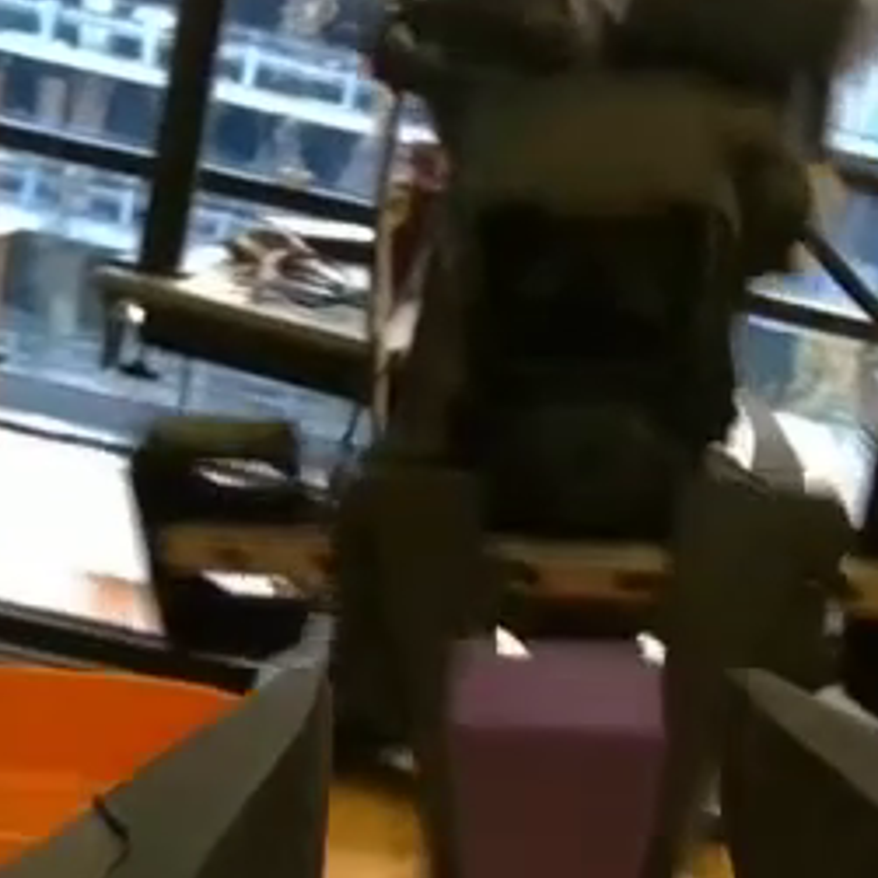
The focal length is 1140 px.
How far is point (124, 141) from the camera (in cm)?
325.1
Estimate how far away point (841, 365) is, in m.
3.407
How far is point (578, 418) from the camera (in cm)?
22.7
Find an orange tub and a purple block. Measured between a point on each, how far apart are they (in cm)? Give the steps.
Orange tub: pixel (19, 743), depth: about 55.6 cm
Purple block: pixel (557, 739), depth: about 14.3 cm
Difference across the image: about 23.1 cm
Depth difference = 55.6 - 14.3 = 41.3 cm
Total distance = sqrt(difference across the image^2 + depth difference^2) = sqrt(23.1^2 + 41.3^2) = 47.3 cm
